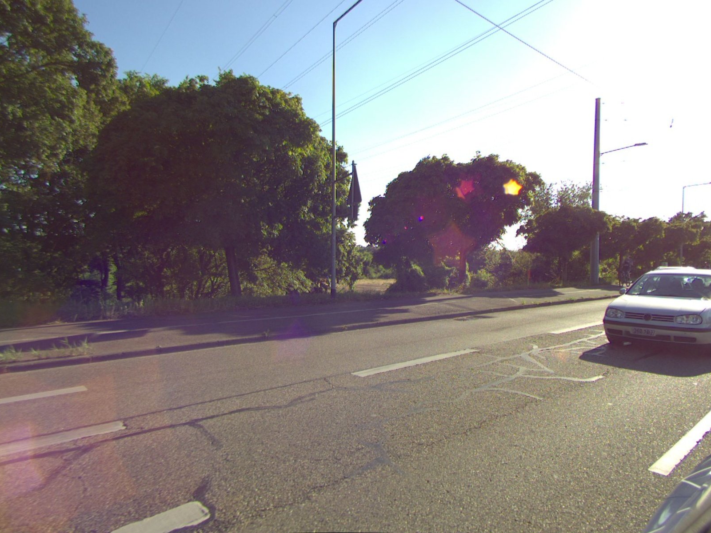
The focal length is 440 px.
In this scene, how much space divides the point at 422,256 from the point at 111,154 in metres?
12.0

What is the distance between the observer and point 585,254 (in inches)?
1325

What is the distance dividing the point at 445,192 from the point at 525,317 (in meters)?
6.72

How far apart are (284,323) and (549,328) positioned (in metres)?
5.96

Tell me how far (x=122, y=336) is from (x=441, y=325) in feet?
22.3

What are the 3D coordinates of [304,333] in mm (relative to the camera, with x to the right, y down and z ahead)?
(-1057, 1323, 9044)

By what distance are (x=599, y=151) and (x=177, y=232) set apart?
27.0 metres

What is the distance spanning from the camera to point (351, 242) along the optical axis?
34112 millimetres

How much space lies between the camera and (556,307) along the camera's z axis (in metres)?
14.7

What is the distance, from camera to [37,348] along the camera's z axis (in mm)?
6459

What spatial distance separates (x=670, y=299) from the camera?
793 cm

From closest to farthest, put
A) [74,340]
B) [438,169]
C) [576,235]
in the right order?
[74,340] < [438,169] < [576,235]

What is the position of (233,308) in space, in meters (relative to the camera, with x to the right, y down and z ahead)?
(-3.22, 1.04, 11.47)

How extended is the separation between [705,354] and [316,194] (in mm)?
10728

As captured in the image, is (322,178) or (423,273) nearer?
(322,178)

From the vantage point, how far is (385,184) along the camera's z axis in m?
18.4

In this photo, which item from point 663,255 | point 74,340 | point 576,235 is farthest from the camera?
point 663,255

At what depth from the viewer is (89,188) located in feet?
35.3

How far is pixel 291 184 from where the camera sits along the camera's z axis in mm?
14154

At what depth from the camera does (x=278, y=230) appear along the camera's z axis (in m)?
12.9

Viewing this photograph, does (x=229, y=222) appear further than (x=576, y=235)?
No

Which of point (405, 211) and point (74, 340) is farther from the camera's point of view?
point (405, 211)

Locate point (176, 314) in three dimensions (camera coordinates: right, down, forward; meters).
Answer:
(-4.23, 1.09, 10.29)
